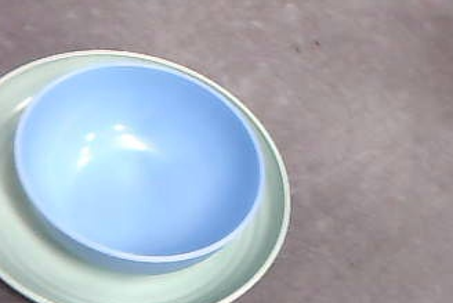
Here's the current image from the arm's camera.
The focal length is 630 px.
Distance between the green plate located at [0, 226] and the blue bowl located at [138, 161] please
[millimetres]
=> 94 mm.
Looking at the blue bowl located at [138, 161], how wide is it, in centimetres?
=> 14.1 cm.
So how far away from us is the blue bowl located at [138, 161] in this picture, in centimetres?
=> 40.7 cm.
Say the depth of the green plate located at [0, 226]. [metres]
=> 0.360 m.
